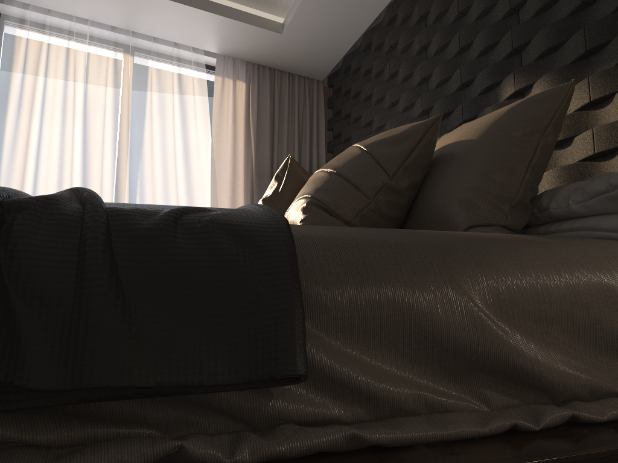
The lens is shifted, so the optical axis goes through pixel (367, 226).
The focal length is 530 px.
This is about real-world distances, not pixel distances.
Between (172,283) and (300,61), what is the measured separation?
403cm

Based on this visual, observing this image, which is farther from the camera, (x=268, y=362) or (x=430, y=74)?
(x=430, y=74)

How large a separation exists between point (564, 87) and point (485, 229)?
501mm

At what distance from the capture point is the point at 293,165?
186 cm

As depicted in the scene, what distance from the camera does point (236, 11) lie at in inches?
149

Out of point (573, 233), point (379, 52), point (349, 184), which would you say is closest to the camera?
point (573, 233)

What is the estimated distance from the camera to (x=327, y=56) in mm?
4321

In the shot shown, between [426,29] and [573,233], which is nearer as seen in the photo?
[573,233]

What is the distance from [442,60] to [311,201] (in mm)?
1799

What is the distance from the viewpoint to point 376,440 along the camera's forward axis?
67cm

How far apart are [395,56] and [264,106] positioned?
4.43ft

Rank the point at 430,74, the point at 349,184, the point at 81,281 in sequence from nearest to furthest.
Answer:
1. the point at 81,281
2. the point at 349,184
3. the point at 430,74

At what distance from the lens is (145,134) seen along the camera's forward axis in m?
3.86

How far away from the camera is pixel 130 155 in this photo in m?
3.83

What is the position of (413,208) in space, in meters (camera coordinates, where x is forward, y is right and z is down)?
(1.62, 0.14, -0.05)

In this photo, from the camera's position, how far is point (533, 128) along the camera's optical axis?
1.49m

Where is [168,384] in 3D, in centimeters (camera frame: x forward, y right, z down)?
(60, -22, 18)

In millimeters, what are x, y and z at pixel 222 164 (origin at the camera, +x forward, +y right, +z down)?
(4134, -1128, -483)

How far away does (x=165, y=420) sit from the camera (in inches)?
25.4

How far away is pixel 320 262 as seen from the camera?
0.77m

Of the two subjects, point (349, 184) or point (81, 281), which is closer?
point (81, 281)

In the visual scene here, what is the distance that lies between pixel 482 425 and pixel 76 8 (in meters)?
3.97

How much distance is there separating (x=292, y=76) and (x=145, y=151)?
146cm
